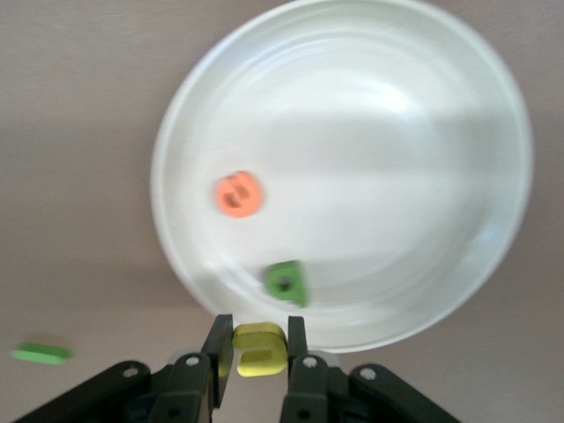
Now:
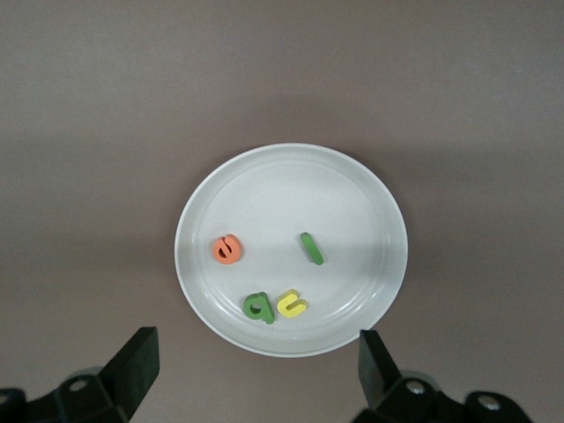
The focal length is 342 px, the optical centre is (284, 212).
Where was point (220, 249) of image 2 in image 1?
[229, 195]
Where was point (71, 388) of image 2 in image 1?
on the gripper
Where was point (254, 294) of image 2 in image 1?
[281, 264]
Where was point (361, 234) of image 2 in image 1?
[446, 161]
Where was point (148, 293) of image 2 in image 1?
[125, 270]
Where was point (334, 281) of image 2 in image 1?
[401, 236]
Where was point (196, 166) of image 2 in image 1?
[181, 59]
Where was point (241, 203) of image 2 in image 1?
[259, 117]
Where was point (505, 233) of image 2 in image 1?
out of view
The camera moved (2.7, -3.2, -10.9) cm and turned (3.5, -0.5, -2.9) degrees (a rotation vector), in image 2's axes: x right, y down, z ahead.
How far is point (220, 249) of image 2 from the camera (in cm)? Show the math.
Match in image 1: (229, 195)
Lens distortion: small
With the camera's turn undone = (229, 195) rotated by (-3.5, 0.5, 2.9) degrees = (233, 213)
Shift in y = 213 − 249 = -36 px
Pixels from centre = 213 − 212 = 1 px
Depth = (focal length × move down − pixels from centre × move ahead) / shift = (342 × (-3.2) − 1 × (-10.9)) / (-36) = (-1094.4 − (-10.9)) / (-36) = -1083.5 / (-36) = 30.1 cm
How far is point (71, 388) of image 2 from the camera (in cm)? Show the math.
Match in image 1: it moves with the camera, so can't triangulate
Depth ≈ 10.3 cm
